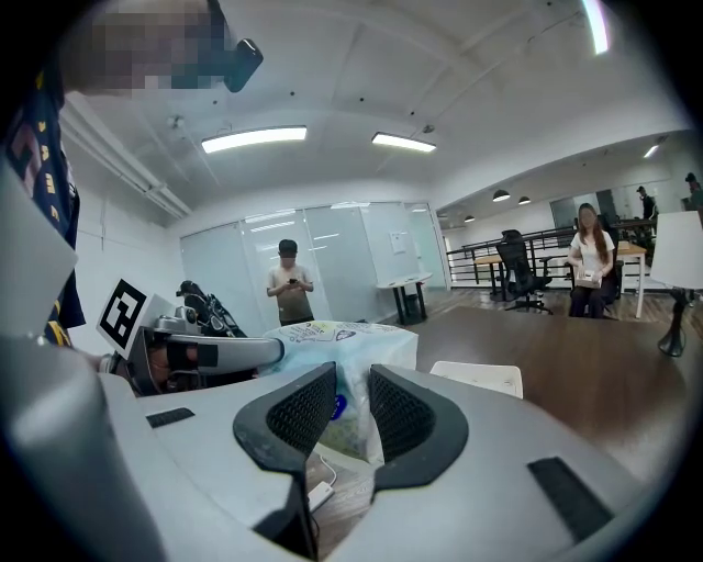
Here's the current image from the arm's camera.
- the spot at (x=286, y=150) distance to camera: 2.34 m
- distance from camera to the container at (x=477, y=378): 0.32 m
- camera range to the spot at (x=249, y=156): 2.18 m
